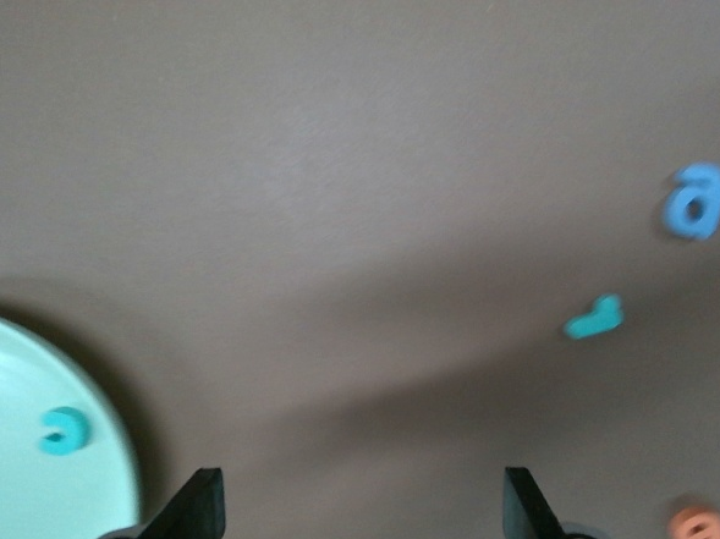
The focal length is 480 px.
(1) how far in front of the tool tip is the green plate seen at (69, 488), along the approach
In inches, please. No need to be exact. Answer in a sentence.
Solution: The approach depth from the fingertips to the green plate seen at (69, 488) is about 3 in.
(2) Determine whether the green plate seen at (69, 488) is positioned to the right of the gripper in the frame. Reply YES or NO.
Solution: NO
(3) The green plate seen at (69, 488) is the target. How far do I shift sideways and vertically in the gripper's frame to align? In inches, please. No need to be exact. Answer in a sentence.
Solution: Aligning the claw with the green plate seen at (69, 488) in the end effector's frame takes 7 in to the left and 2 in down.
